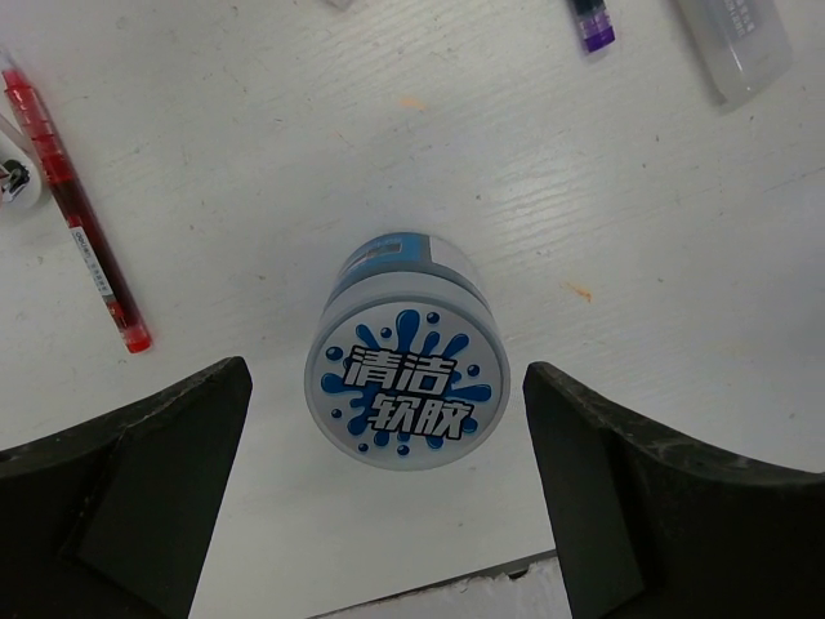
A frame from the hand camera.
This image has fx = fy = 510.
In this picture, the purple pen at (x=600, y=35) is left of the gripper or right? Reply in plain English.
The lateral correction needed for the purple pen at (x=600, y=35) is to the right.
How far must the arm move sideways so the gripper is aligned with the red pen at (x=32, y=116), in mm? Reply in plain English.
The left/right displacement of the red pen at (x=32, y=116) relative to the tool tip is 134 mm to the left.
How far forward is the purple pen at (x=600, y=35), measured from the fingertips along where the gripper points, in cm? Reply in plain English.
Ignoring sideways offset, the purple pen at (x=600, y=35) is ahead of the fingertips along the approach axis by 10.3 cm.
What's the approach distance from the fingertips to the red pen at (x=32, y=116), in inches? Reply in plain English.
The gripper's remaining advance to be level with the red pen at (x=32, y=116) is 3.7 in.
